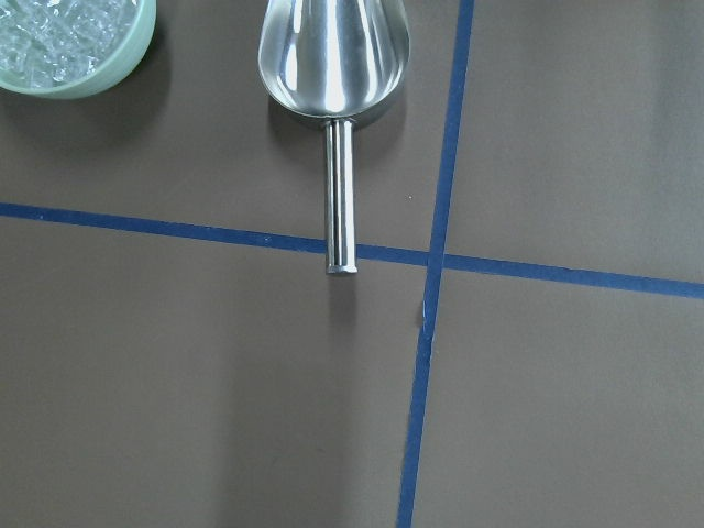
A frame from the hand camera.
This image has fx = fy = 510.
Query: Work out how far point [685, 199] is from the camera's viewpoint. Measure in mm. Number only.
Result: 337
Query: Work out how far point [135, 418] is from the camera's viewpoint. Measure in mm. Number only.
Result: 357
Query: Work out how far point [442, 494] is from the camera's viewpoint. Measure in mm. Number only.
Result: 338
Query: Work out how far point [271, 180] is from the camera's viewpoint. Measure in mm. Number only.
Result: 359
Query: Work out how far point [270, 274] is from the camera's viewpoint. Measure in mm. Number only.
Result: 356
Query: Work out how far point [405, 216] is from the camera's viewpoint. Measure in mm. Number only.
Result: 350
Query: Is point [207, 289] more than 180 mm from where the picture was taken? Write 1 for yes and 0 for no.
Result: 1
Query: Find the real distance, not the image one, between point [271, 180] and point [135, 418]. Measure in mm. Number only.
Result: 192
